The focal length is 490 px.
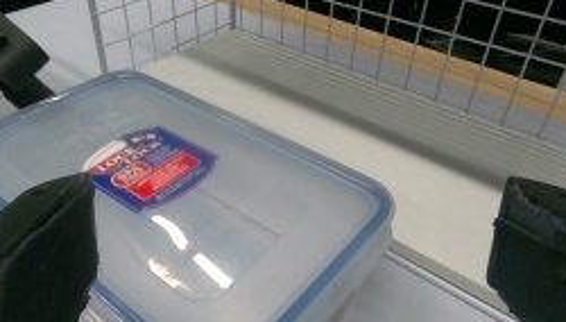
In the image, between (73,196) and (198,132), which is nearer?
(73,196)

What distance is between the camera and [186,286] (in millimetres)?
172

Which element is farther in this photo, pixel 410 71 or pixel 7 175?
pixel 410 71

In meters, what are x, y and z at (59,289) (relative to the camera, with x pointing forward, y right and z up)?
(0.073, -0.035, -0.020)

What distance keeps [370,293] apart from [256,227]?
0.09 metres

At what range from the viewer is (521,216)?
8.9 centimetres

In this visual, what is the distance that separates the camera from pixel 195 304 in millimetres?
166

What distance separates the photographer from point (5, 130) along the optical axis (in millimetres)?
244

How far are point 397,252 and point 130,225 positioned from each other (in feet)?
0.50

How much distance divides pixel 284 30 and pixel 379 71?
118mm

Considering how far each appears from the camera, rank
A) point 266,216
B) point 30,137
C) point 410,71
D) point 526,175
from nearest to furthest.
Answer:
1. point 266,216
2. point 30,137
3. point 526,175
4. point 410,71

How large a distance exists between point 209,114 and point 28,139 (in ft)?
0.30

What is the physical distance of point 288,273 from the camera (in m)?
0.18

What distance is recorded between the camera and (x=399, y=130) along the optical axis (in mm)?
360

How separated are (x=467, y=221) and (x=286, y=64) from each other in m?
0.21

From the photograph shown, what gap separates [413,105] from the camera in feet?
1.28

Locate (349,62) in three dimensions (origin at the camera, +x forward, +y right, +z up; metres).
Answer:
(0.452, 0.059, 0.088)

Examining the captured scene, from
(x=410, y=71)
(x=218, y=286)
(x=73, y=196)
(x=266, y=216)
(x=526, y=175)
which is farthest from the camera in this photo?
(x=410, y=71)

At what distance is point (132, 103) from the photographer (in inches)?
10.58

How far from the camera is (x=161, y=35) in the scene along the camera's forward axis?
504 millimetres

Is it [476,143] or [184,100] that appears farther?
[476,143]

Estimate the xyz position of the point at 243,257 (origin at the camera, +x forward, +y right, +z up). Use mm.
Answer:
(185, -15, -36)

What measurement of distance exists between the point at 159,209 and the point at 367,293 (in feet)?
0.40
